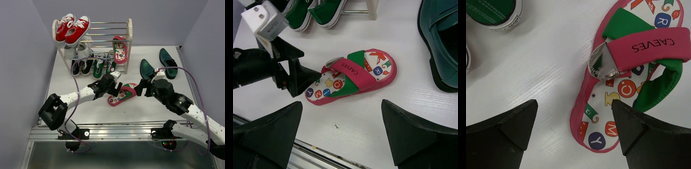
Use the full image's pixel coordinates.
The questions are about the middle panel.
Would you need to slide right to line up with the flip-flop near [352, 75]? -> Yes.
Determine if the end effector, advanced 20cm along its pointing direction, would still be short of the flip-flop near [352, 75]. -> No.
